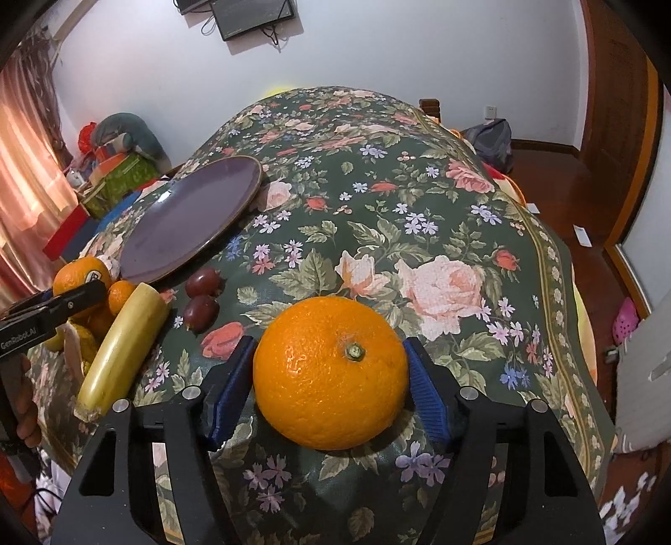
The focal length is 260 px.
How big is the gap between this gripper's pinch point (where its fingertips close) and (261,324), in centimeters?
4.2

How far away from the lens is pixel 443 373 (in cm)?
8.2

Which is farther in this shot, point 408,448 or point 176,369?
point 176,369

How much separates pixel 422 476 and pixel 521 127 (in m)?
1.970

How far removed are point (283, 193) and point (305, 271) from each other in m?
0.102

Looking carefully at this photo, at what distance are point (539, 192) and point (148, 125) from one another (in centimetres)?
238.8

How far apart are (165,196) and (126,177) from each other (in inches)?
56.70

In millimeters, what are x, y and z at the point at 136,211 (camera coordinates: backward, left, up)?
(-352, 335, 117)

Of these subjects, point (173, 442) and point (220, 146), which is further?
point (220, 146)

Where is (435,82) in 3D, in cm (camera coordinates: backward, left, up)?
(-104.8, -60.1, 109.1)

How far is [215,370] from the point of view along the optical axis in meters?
0.084

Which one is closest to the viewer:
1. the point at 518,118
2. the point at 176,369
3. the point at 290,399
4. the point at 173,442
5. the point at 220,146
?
the point at 173,442

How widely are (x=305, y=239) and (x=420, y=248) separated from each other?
0.080 m

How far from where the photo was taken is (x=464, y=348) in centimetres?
12.0

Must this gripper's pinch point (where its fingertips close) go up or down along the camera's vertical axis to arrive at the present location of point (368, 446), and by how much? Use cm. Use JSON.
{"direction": "down", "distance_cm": 4.1}

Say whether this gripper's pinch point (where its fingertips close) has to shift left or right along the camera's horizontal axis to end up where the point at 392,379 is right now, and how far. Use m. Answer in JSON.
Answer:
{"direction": "right", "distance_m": 0.022}

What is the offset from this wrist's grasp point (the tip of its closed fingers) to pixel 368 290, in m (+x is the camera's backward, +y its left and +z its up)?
(-0.029, -0.023, 0.029)

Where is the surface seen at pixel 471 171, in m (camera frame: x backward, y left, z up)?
(-0.215, -0.143, 0.107)

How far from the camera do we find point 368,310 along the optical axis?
0.347 feet

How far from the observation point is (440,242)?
6.60 inches

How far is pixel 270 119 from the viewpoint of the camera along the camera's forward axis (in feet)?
1.587

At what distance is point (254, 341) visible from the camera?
0.108m

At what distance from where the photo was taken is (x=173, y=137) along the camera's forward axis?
4.233 feet

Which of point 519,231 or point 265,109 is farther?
point 265,109

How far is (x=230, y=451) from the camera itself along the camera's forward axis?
3.85 inches

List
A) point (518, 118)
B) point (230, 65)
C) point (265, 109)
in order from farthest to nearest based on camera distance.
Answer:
point (518, 118)
point (230, 65)
point (265, 109)

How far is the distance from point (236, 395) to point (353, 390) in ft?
0.134
